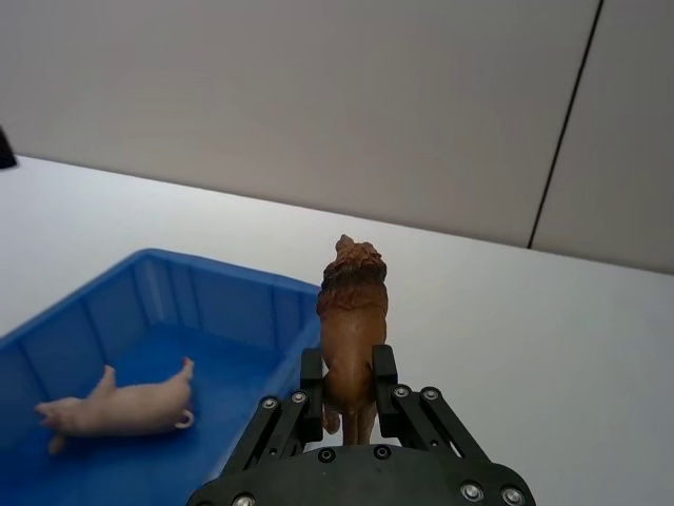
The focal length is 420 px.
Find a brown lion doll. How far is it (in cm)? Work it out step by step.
Location: (353, 322)
Edge pixels: (321, 339), (385, 339)
Size in the image = 385 - 321 = 64 px
True size ≈ 2.6 cm
Distance from the camera = focal length × true size / size in the image = 420 × 2.6 / 64 = 17.1 cm
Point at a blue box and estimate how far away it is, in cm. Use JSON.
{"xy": [170, 306], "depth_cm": 35.5}
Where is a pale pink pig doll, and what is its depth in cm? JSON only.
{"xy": [117, 407], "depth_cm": 25.6}
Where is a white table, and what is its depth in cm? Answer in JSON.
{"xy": [527, 317], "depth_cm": 38.5}
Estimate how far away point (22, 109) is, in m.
0.679
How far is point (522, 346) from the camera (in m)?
0.354
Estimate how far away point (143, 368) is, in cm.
32.1
